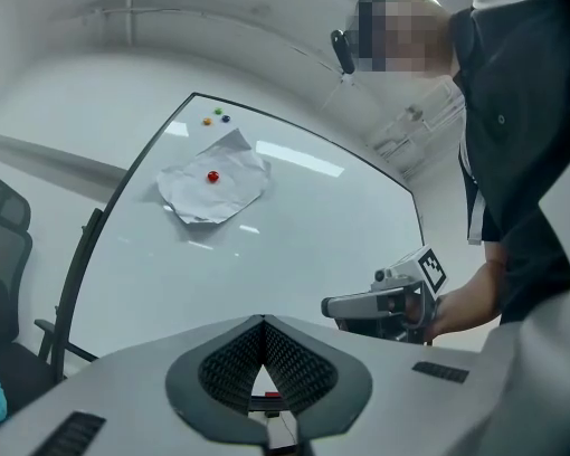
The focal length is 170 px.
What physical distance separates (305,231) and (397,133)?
211.4 cm

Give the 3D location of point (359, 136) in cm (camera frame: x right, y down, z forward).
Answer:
(92.1, -109.5, 186.9)

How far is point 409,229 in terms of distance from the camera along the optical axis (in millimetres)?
715

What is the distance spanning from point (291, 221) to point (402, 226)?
1.854ft

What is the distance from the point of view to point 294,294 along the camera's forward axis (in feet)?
1.286

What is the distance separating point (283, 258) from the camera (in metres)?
0.411

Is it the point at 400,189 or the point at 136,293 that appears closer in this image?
the point at 136,293

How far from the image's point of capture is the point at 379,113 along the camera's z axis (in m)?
1.545

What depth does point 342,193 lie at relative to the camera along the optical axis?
58.5 centimetres

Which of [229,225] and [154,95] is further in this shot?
[154,95]

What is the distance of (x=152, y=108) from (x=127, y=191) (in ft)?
3.126

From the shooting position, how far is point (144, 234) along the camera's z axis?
0.963ft

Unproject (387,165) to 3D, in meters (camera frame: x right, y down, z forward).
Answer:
(1.386, -0.825, 2.077)

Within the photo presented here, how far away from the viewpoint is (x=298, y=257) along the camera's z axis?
1.411ft

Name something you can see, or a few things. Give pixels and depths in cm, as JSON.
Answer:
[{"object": "single red magnet", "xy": [211, 177], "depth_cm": 39.7}]

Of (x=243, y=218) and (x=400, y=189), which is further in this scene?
(x=400, y=189)

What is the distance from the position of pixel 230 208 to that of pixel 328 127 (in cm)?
166.9

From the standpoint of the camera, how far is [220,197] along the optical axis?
39.7 cm
